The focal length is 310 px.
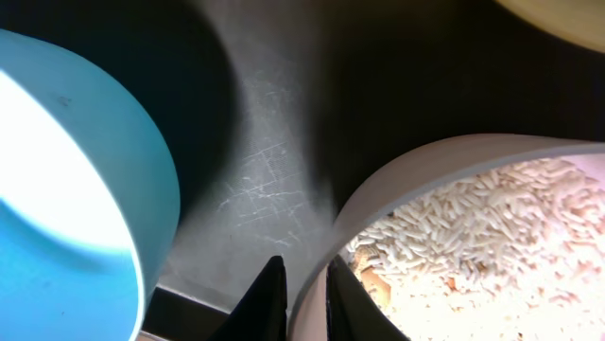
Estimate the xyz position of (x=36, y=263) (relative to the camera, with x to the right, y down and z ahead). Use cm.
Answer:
(-11.2, 4.0, 12.9)

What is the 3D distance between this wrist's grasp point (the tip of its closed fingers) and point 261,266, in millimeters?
44

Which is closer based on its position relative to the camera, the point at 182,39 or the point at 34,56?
the point at 34,56

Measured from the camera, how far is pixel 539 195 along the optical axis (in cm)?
9.7

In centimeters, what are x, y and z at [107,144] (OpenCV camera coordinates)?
(-4.6, -0.6, 7.3)

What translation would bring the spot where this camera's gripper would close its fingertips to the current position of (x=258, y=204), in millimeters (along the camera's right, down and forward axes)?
(-16, -21, 27)

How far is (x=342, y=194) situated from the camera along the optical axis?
0.381 ft

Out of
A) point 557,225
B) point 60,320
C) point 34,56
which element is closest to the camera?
point 34,56

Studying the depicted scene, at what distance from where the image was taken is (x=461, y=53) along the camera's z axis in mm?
93

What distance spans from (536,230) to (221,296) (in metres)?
0.13

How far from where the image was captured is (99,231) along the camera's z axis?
129mm

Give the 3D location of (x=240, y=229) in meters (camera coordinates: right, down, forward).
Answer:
(-0.025, 0.025, 0.128)

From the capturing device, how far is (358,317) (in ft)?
0.19

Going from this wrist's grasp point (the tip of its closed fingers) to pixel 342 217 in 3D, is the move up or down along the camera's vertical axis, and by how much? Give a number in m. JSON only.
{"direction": "up", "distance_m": 0.018}

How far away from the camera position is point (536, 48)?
9.0cm

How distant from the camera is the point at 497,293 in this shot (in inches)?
4.34

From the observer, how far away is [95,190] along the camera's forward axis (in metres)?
0.12

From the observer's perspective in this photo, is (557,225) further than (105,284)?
No

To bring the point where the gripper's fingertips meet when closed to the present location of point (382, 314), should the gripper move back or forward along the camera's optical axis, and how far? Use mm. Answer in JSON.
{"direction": "back", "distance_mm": 37}

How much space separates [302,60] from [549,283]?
0.377 feet

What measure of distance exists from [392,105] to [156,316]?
0.14 m

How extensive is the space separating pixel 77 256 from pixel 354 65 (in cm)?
13.9

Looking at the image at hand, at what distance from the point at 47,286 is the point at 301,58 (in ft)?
0.46

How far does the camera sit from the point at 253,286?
0.246 ft

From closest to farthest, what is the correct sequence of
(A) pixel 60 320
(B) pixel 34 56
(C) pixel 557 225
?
1. (B) pixel 34 56
2. (C) pixel 557 225
3. (A) pixel 60 320

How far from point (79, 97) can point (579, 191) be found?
0.14 m
